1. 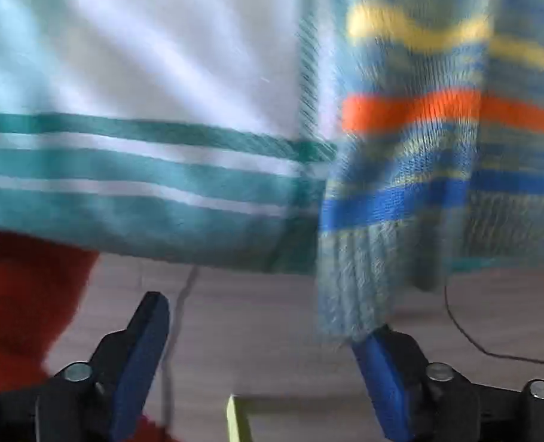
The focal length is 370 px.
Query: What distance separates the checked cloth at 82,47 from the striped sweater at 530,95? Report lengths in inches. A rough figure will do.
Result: Approx. 6 in.
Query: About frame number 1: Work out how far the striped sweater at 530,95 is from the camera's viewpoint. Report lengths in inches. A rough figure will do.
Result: Approx. 4 in.
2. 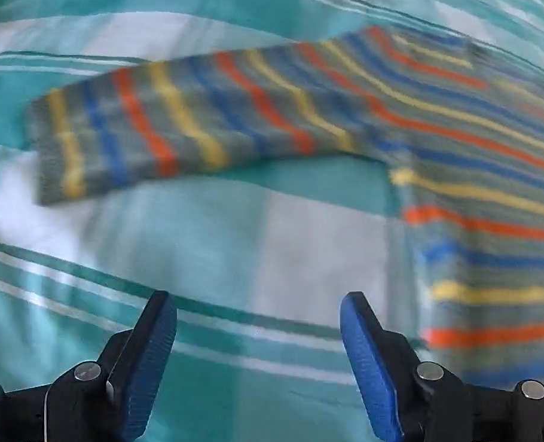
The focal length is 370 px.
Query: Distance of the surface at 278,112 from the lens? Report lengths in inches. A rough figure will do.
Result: Approx. 10 in.
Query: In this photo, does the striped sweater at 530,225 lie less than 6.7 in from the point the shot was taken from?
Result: No.
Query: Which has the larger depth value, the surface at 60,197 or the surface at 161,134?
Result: The surface at 161,134.
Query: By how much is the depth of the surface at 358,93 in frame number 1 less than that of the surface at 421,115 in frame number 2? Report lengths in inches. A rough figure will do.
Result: 7 in.
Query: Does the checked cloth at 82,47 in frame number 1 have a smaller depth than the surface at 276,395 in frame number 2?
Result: Yes.
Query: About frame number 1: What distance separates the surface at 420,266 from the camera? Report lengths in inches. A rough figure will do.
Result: Approx. 4 in.
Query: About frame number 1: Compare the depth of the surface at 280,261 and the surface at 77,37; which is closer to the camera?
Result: The surface at 77,37.
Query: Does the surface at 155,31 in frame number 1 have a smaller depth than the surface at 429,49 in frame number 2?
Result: Yes.
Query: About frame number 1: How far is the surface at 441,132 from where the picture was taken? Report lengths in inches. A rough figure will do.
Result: Approx. 4 in.
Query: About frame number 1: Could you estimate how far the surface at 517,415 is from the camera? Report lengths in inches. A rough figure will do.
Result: Approx. 3 in.
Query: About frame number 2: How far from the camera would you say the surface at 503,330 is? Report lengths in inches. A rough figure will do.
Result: Approx. 7 in.
